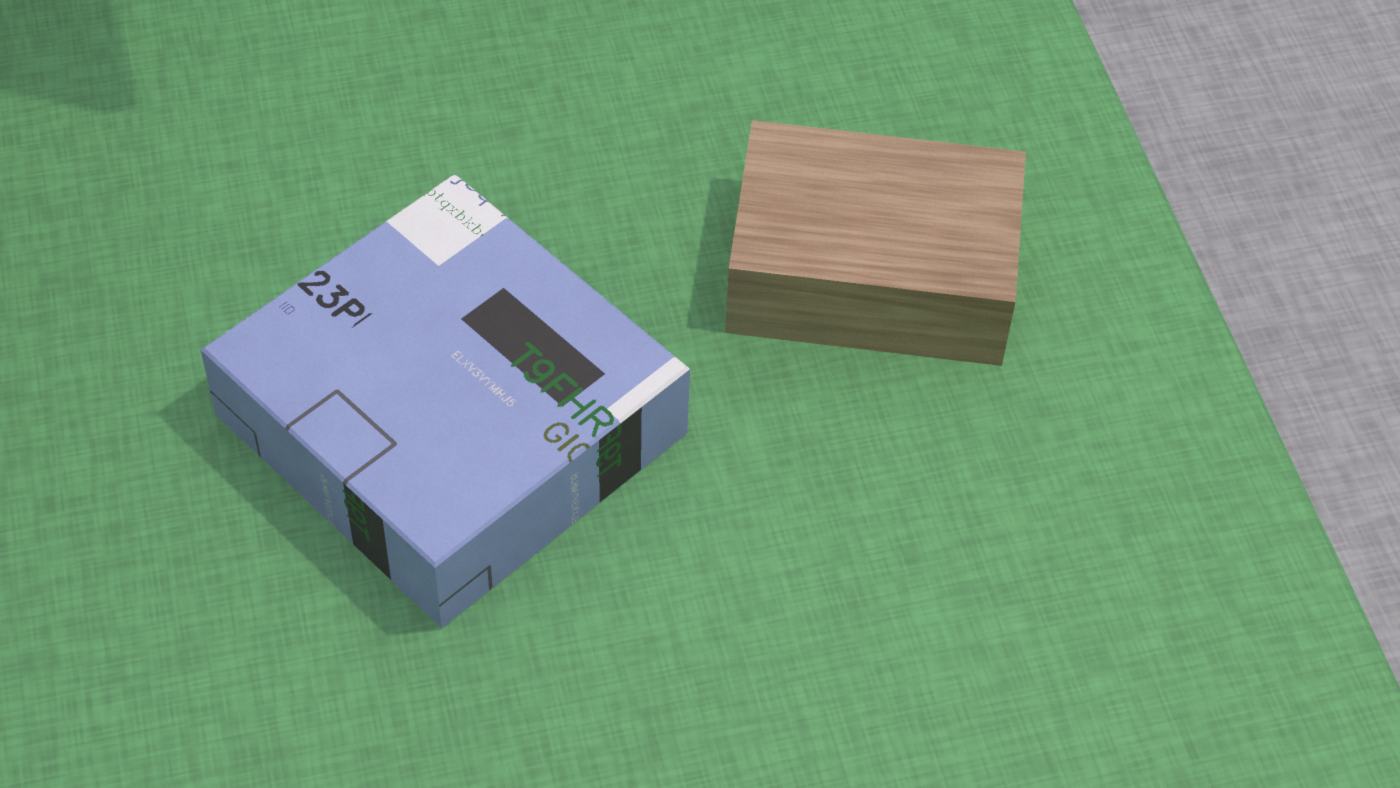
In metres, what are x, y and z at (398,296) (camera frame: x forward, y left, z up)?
(0.605, 0.074, 0.024)

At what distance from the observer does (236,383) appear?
1.935 ft

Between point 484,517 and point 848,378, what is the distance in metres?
0.113

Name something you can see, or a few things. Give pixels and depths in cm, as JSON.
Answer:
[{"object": "block", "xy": [876, 243], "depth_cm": 62.2}]

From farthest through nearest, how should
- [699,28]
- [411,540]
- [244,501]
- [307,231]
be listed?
[699,28]
[307,231]
[244,501]
[411,540]

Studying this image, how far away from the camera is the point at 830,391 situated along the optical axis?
628 millimetres

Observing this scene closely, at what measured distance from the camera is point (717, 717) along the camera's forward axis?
572 millimetres

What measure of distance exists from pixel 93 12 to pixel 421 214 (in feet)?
0.470

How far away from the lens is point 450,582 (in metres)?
0.571

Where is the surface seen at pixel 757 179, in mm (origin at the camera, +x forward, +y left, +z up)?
(633, -15, 55)

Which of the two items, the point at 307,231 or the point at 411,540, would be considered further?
the point at 307,231

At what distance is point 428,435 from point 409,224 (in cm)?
6.5

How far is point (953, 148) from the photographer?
25.26 inches

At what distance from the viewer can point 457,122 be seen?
2.225 feet

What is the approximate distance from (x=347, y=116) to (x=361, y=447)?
0.135 meters

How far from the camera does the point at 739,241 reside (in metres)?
0.621

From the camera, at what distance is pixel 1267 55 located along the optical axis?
174.5 cm

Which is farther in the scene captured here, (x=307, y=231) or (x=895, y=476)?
(x=307, y=231)
